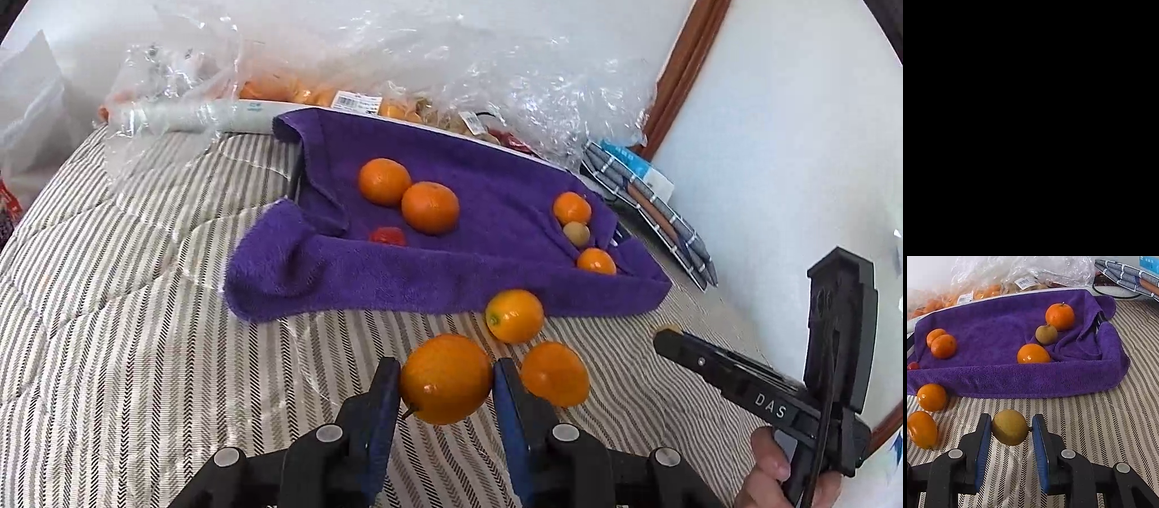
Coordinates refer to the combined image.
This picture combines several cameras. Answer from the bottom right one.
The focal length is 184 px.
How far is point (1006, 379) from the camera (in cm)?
17.5
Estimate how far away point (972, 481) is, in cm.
6.5
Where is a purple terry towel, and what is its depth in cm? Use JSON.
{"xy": [1008, 378], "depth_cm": 17.3}
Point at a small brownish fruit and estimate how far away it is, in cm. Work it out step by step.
Location: (1046, 333)
Opposite edges: (1039, 326), (1053, 342)
Apparent span = √((1053 - 1039)² + (342 - 326)²) = 21 px
Actual span ≈ 2.7 cm
Distance = focal length × actual span / apparent span = 184 × 2.7 / 21 = 23.7 cm
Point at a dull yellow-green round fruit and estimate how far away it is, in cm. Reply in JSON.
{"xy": [1010, 427], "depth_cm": 11.2}
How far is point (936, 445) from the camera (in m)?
0.163
